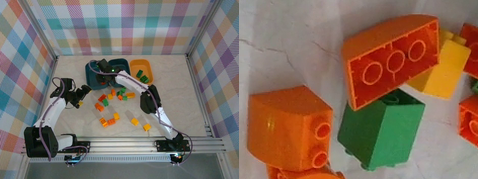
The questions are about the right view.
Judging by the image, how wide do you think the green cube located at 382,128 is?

approx. 1.7 inches

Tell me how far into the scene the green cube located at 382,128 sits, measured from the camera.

approx. 8.5 inches

